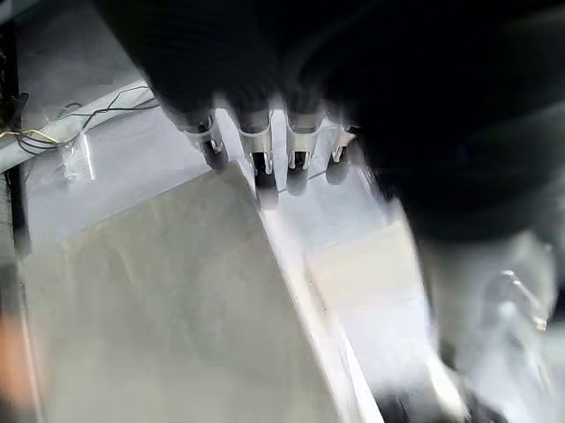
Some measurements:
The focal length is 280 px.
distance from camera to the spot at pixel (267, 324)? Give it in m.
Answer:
0.110
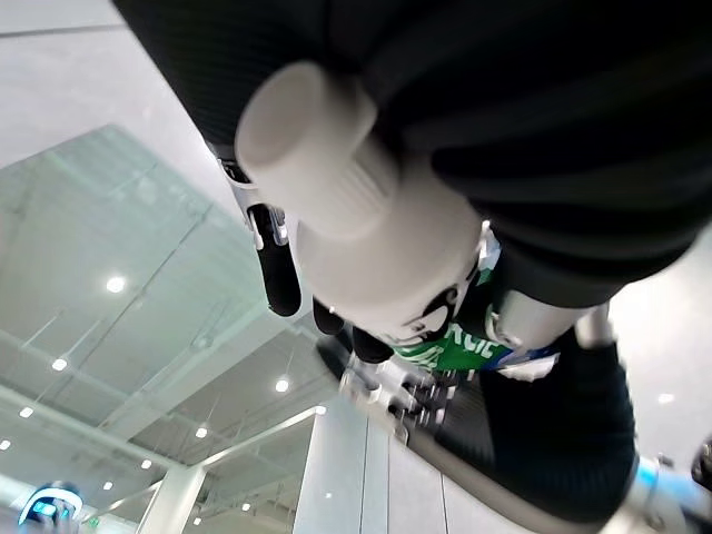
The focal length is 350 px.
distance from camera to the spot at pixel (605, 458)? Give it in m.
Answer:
0.156
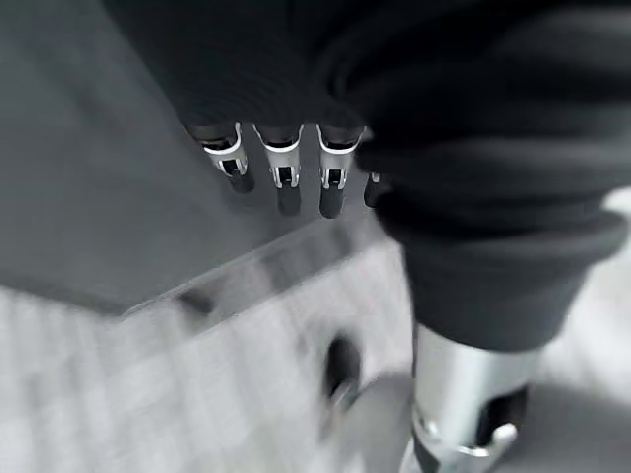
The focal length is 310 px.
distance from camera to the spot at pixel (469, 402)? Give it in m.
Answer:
0.129
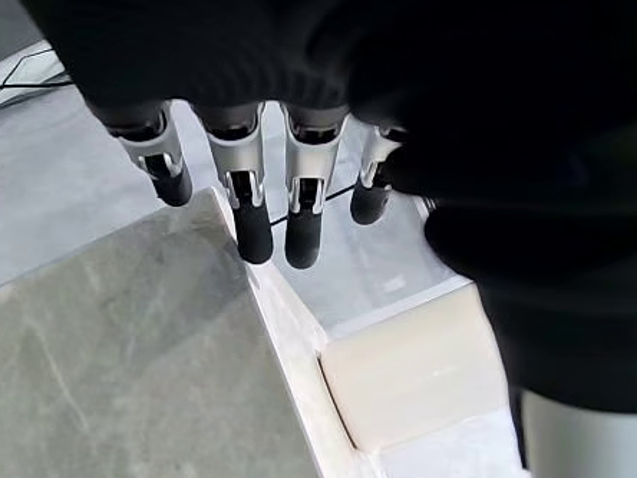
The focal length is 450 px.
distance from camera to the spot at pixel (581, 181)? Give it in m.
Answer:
0.055
